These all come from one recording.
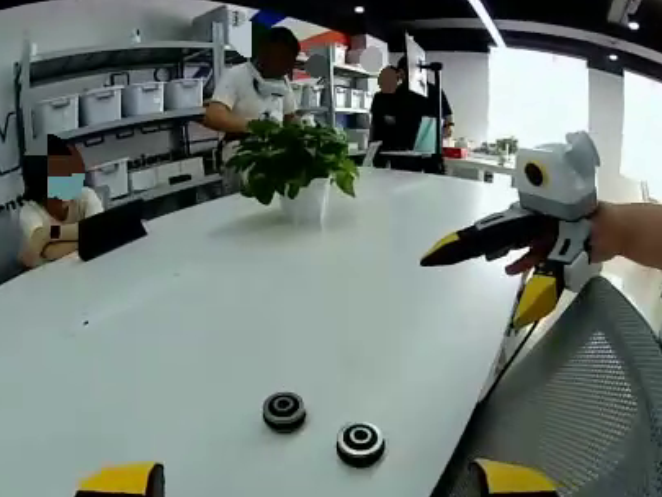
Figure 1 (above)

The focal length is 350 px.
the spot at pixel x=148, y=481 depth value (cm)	7.1
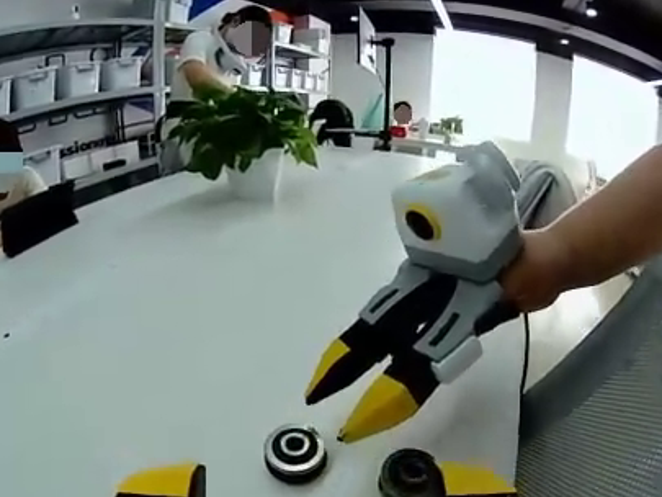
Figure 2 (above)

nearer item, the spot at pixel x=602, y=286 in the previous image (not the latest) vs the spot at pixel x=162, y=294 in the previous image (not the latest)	spot at pixel x=602, y=286 in the previous image (not the latest)
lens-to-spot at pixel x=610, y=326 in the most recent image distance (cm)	20.9
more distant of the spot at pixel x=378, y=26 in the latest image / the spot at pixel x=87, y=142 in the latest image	spot at pixel x=378, y=26 in the latest image
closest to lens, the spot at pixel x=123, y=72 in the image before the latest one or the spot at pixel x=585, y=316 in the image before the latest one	spot at pixel x=585, y=316 in the image before the latest one
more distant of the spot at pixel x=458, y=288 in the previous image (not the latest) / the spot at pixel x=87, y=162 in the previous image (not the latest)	spot at pixel x=87, y=162 in the previous image (not the latest)
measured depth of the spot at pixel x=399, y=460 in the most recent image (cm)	19.3
